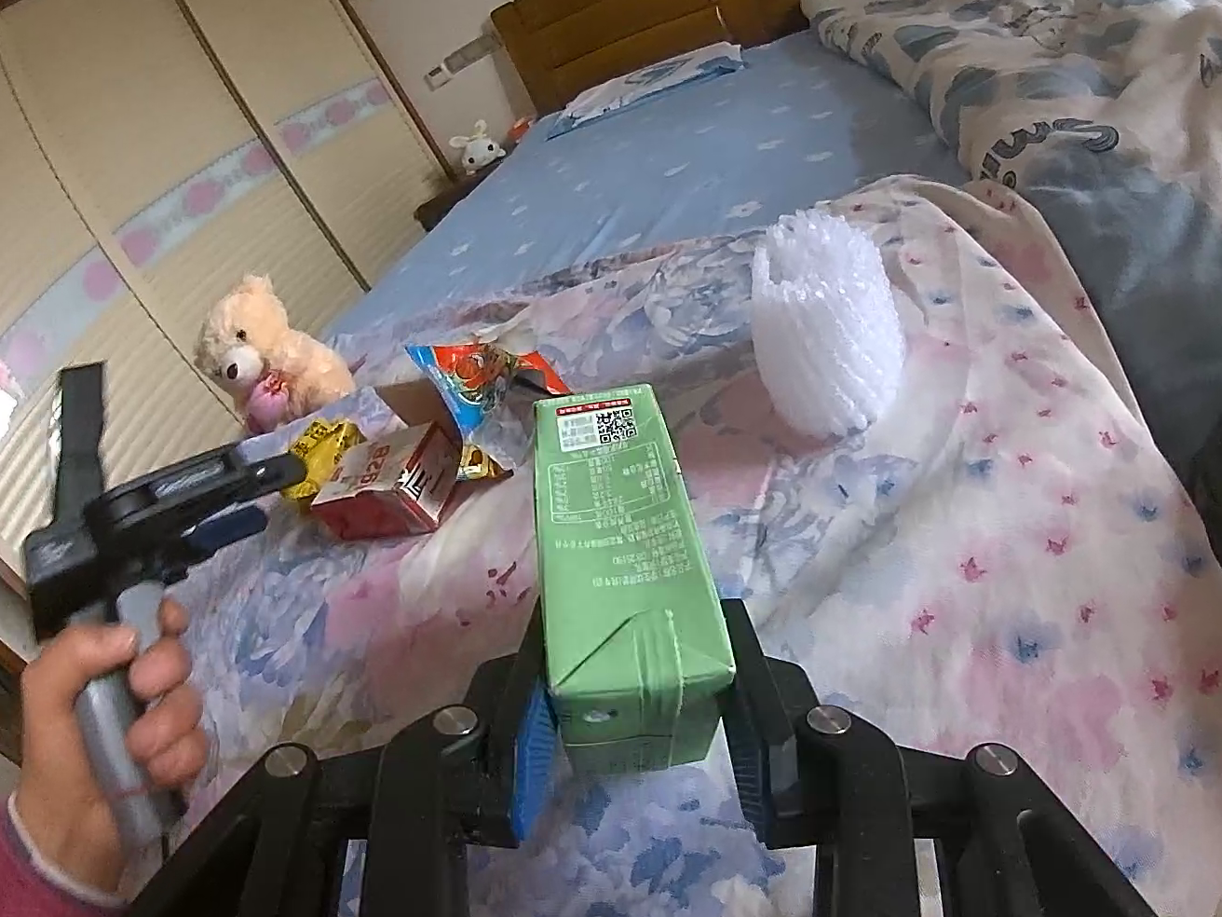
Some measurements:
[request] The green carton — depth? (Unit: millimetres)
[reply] 97 mm
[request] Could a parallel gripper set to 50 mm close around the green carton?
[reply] yes
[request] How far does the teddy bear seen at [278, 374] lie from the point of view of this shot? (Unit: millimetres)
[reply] 529 mm
